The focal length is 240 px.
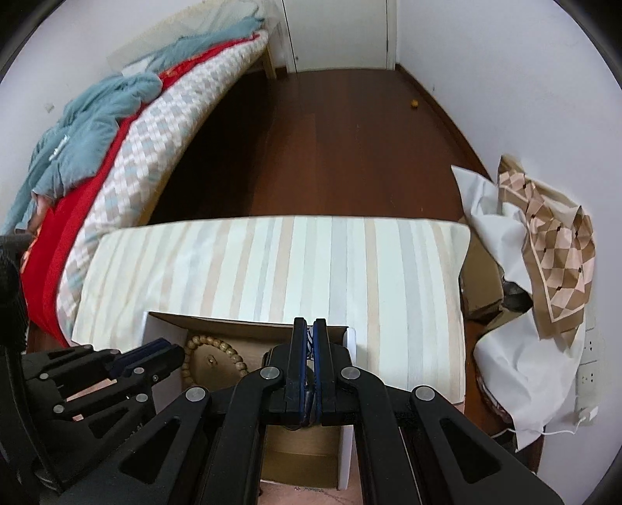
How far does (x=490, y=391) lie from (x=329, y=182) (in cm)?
90.5

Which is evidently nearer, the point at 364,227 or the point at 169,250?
the point at 364,227

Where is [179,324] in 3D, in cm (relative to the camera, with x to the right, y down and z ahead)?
(-12.7, 5.9, 20.6)

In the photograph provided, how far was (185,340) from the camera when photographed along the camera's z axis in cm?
22.7

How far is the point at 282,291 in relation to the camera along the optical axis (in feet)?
0.82

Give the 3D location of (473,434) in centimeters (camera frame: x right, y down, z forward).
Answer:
(4.6, 4.8, 4.2)

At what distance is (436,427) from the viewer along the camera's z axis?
0.155 ft

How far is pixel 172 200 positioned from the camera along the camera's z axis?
993 mm

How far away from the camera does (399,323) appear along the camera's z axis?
0.22 metres

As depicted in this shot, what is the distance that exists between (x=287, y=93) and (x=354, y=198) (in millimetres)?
1115

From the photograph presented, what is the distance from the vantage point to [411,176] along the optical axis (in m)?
0.89

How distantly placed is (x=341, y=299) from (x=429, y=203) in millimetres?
779

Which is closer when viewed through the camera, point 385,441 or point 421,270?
point 385,441

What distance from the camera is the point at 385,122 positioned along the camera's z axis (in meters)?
1.09

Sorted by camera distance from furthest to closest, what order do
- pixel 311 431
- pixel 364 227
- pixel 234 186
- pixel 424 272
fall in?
pixel 234 186, pixel 364 227, pixel 424 272, pixel 311 431

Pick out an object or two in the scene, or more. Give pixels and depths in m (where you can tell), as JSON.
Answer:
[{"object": "bed", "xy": [116, 136]}, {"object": "box", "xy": [350, 338], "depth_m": 0.152}, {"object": "beads", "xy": [217, 349], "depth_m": 0.225}]

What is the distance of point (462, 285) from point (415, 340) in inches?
19.55

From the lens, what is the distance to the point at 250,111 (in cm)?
129.6
